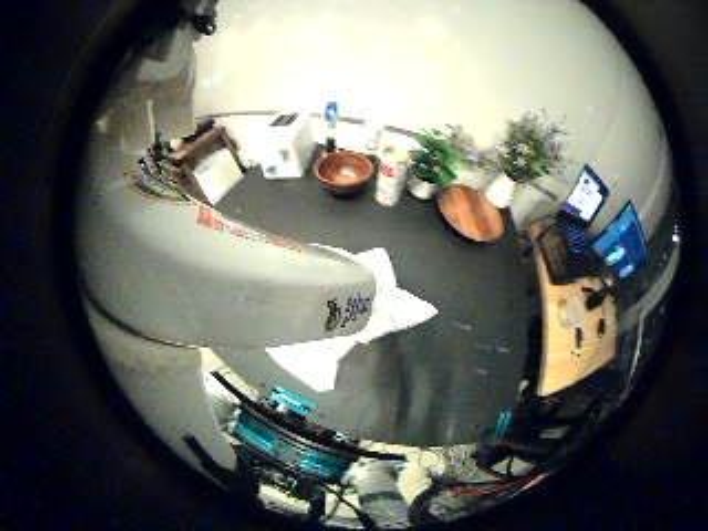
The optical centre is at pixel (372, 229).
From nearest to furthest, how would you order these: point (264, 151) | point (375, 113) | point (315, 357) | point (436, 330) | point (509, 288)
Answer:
point (315, 357)
point (436, 330)
point (509, 288)
point (264, 151)
point (375, 113)

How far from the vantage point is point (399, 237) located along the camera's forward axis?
0.481 metres

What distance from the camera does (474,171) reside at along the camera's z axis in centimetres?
66.0

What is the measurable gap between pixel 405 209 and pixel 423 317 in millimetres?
342

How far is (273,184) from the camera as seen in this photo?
553mm

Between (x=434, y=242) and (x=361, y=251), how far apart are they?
22.1cm

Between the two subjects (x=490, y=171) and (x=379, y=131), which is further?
(x=490, y=171)

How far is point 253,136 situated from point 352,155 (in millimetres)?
889

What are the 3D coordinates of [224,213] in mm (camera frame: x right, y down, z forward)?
(-534, -41, 452)

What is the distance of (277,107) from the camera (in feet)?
2.247

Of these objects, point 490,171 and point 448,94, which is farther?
point 490,171

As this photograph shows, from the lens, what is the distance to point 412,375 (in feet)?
0.888

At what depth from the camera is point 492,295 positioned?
1.296 ft

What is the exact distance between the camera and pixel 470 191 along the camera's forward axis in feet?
1.979

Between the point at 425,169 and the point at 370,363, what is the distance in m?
0.564

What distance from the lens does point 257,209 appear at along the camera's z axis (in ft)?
1.578

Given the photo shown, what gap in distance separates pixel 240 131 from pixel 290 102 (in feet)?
1.933

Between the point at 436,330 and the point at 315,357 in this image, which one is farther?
the point at 436,330

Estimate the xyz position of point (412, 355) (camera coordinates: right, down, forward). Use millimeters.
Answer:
(80, 283, 298)

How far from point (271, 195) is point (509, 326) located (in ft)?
2.838

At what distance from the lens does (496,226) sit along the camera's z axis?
1.675 ft

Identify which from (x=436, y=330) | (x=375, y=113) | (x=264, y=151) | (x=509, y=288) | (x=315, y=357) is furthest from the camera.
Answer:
(x=375, y=113)

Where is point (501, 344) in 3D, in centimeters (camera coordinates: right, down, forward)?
(33.3, 31.7, 30.8)
